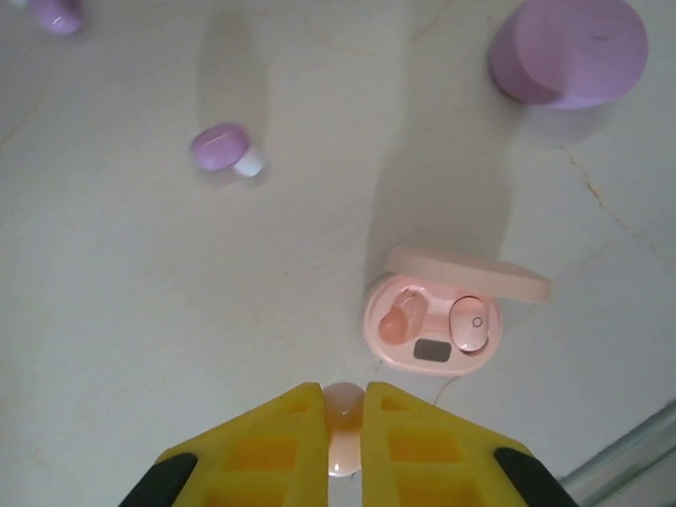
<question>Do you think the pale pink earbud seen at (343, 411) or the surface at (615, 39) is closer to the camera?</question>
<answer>The pale pink earbud seen at (343, 411)</answer>
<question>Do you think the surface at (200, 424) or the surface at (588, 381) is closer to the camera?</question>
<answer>The surface at (200, 424)</answer>
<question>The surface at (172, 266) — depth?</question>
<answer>Roughly 0.163 m</answer>
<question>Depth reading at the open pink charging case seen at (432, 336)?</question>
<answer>Roughly 0.166 m</answer>
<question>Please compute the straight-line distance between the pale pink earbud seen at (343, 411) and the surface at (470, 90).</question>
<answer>Roughly 0.150 m</answer>
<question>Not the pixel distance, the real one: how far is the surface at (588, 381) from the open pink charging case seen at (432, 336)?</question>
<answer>Roughly 0.098 m</answer>
